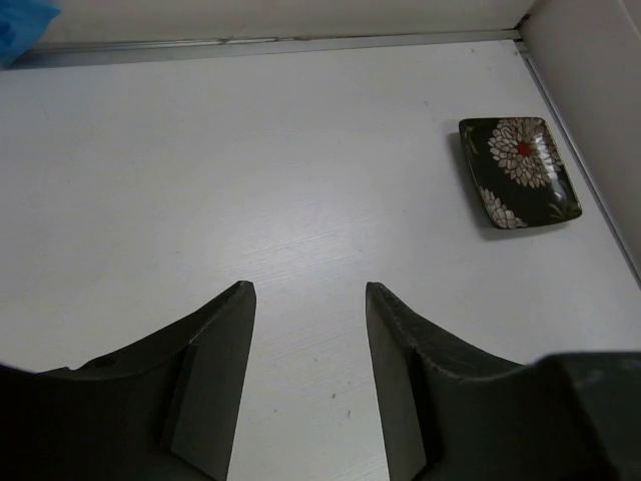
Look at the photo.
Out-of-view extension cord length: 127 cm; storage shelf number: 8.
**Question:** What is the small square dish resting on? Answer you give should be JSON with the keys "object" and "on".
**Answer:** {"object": "small square dish", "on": "white surface"}

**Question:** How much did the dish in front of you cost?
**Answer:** Can't tell from the photo.

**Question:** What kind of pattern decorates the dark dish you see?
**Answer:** Pale flowers with many petals.

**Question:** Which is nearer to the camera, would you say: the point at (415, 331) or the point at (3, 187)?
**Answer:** The point at (415, 331), I think.

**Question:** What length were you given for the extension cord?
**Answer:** The extension cord is 127 cm long.

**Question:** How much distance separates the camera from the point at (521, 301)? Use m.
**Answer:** It's 0.581 m away.

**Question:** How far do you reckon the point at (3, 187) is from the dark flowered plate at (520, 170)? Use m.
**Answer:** ~0.708 m

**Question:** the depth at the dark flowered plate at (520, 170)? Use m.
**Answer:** Around 0.634 m.

